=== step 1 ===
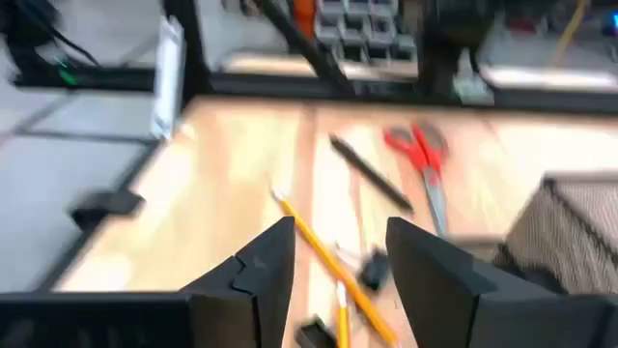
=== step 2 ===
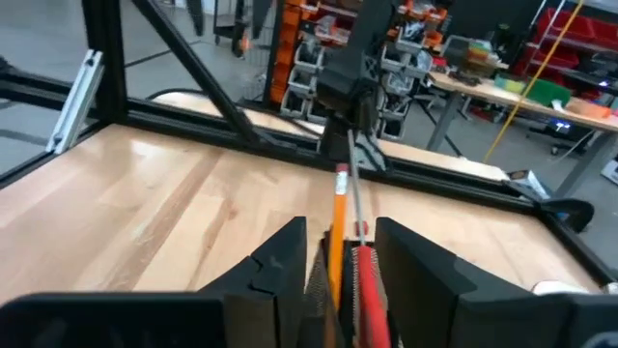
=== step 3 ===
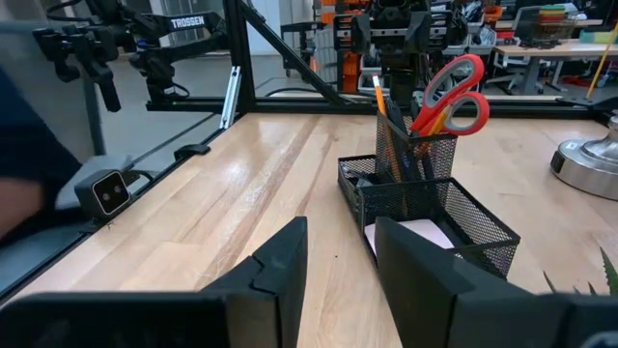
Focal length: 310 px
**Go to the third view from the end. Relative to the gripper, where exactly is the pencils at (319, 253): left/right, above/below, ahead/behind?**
Your fingertips get to the pencils at (319, 253) if you move the hand 0.2 inches left, 3.7 inches down and 4.7 inches forward.

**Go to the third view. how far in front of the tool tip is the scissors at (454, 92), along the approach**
The remaining forward travel before the fingers are even with the scissors at (454, 92) is 7.9 inches.

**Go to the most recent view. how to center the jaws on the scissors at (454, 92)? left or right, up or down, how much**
To aim the arm at the scissors at (454, 92), jog it 4.7 inches right and 1.1 inches up.

